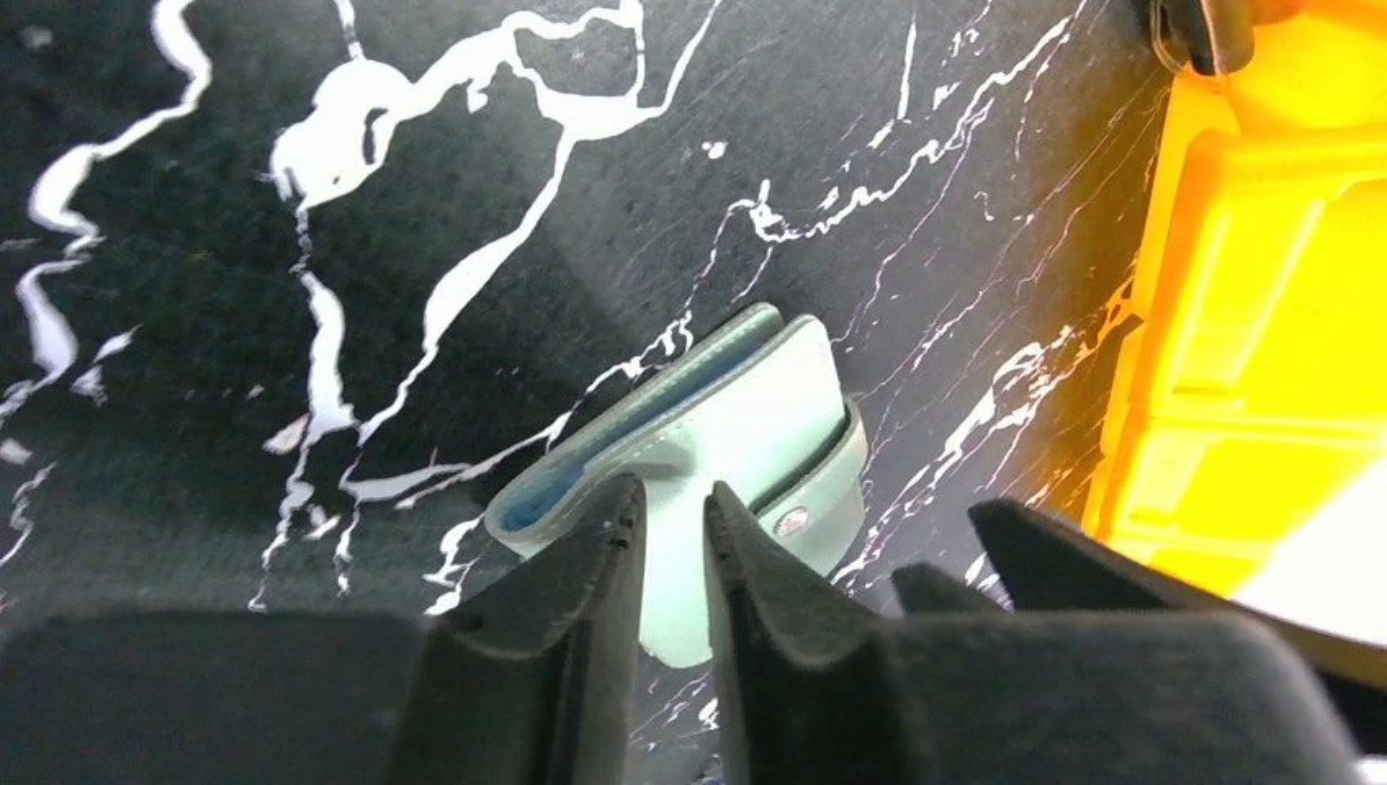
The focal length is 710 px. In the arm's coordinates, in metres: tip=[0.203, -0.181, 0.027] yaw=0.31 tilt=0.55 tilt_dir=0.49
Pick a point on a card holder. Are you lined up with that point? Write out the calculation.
Card holder: at (743, 417)
Spot straight below the gripper: (663, 475)
Gap right in the picture ≈ 0.020 m
Gap up in the picture ≈ 0.006 m
Picture right, in the arm's axes = (cos(yaw), sin(yaw)) = (cos(0.31), sin(0.31)) = (0.952, 0.305)
Picture up, in the arm's axes = (-sin(yaw), cos(yaw)) = (-0.305, 0.952)
Move = gap right × picture right + gap up × picture up = 0.020 × (0.952, 0.305) + 0.006 × (-0.305, 0.952) = (0.017, 0.012) m
Target = tip + move = (0.203, -0.181) + (0.017, 0.012) = (0.220, -0.169) m
Distance to move = √(0.017² + 0.012²) = 0.021 m
Lined up (within 0.02 m)? 0.021 ≥ 0.02, so no
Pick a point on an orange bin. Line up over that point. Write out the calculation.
Orange bin: at (1245, 426)
Spot straight below the gripper: (663, 475)
Gap right in the picture ≈ 0.190 m
Gap up in the picture ≈ -0.047 m (measured in the arm's xy plane; from this camera angle, the point appears above the landing spot)
Picture right, in the arm's axes = (cos(yaw), sin(yaw)) = (cos(0.31), sin(0.31)) = (0.952, 0.305)
Picture up, in the arm's axes = (-sin(yaw), cos(yaw)) = (-0.305, 0.952)
Move = gap right × picture right + gap up × picture up = 0.190 × (0.952, 0.305) + (-0.047) × (-0.305, 0.952) = (0.195, 0.013) m
Target = tip + move = (0.203, -0.181) + (0.195, 0.013) = (0.398, -0.168) m
Distance to move = √(0.195² + 0.013²) = 0.195 m
Lined up to begin with (within 0.02 m)? 0.195 ≥ 0.02, so no
